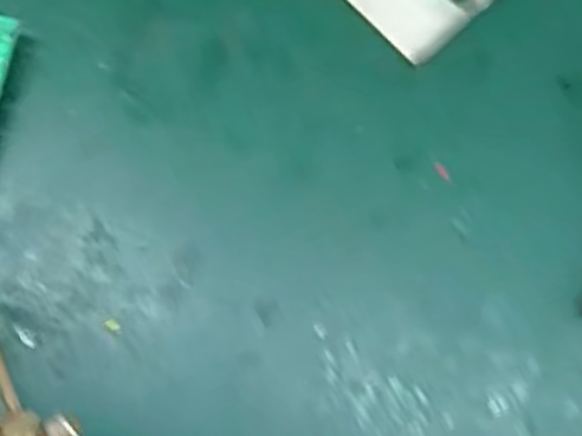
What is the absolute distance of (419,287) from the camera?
1.033 feet

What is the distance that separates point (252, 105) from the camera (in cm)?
32.0

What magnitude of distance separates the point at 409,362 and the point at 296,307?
4.5 cm

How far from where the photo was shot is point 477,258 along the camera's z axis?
319mm

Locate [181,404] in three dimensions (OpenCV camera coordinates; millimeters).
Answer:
(-40, 67, 296)

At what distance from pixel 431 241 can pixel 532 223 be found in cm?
3.9

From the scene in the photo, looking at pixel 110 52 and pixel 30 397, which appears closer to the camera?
pixel 30 397

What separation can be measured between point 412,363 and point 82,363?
4.71 inches

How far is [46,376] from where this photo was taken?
28.9 cm

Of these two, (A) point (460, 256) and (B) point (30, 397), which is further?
(A) point (460, 256)

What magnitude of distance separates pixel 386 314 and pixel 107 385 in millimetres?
105

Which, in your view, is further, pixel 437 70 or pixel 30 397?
pixel 437 70

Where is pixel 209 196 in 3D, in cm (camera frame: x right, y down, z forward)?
(-3.2, -0.8, 31.1)

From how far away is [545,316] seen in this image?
317mm

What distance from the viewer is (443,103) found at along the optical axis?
0.327 meters

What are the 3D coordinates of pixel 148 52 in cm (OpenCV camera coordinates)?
(-5.8, -6.7, 32.0)

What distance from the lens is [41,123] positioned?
1.020 feet

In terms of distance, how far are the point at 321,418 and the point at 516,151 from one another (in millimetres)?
126

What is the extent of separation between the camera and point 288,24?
0.329 meters

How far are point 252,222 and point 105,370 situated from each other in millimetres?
77

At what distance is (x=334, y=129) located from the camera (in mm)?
321
